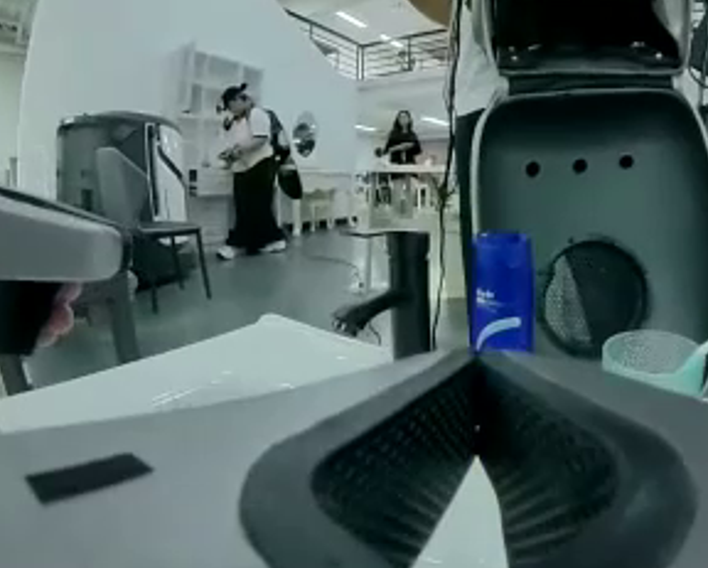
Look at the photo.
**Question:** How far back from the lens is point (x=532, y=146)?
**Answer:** 0.392 m.

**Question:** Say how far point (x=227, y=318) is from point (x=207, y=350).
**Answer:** 1.609 m.

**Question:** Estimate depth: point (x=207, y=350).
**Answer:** 0.539 m.

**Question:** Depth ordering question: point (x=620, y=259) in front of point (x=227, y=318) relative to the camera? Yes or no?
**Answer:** Yes.

